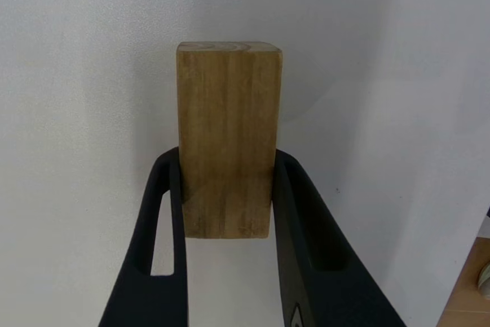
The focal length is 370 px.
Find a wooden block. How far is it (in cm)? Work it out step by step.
Position in the image: (228, 70)
Edges: (179, 140), (276, 140)
Apparent size = 276 - 179 = 97 px
True size: about 2.7 cm
Depth = focal length * true size / apparent size = 370 * 2.7 / 97 = 10.3 cm
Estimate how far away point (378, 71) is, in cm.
12.3
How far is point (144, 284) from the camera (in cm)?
7.4
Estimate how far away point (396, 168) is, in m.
0.138
